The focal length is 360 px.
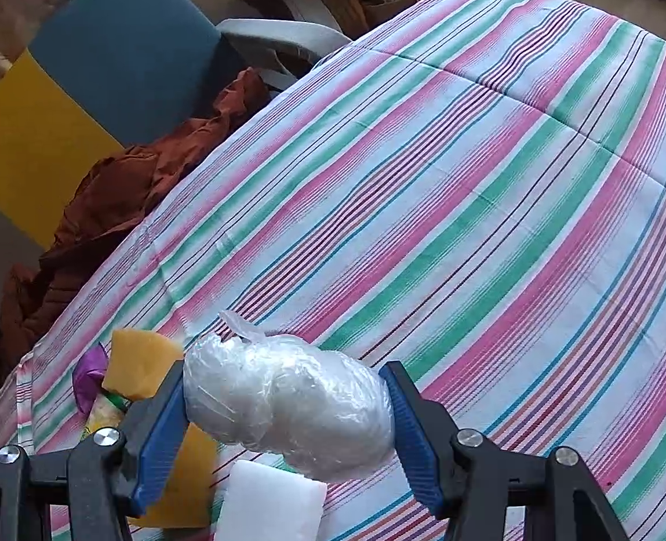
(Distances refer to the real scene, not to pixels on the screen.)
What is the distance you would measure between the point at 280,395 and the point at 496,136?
231 mm

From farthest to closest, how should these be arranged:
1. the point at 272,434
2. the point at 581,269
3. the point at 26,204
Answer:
the point at 26,204, the point at 581,269, the point at 272,434

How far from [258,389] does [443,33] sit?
39.0cm

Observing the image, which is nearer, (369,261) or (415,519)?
(415,519)

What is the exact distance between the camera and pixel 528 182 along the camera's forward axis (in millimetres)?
200

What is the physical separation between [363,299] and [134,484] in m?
0.172

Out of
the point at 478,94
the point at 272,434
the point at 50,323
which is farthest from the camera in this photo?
the point at 50,323

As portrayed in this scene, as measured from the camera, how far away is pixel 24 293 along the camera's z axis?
1.605 feet

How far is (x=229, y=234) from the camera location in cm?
29.9

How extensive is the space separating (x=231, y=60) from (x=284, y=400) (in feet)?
2.911

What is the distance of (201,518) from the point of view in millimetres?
174

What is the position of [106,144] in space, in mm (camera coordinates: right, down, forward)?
(-547, -316, 708)

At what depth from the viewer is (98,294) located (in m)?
0.358

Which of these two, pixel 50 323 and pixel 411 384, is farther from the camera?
pixel 50 323

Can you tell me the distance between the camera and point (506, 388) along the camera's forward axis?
0.156 metres

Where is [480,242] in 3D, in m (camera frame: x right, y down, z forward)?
(0.089, -0.016, 0.199)

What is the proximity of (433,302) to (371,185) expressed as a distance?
0.103 metres

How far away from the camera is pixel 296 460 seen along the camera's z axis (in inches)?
3.94

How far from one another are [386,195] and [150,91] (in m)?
0.752

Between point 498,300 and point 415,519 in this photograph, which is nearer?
point 415,519

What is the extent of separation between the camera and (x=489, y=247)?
7.69 inches

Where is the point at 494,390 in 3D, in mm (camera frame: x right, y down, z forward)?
(82, 59, 158)

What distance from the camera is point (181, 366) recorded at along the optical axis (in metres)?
0.106
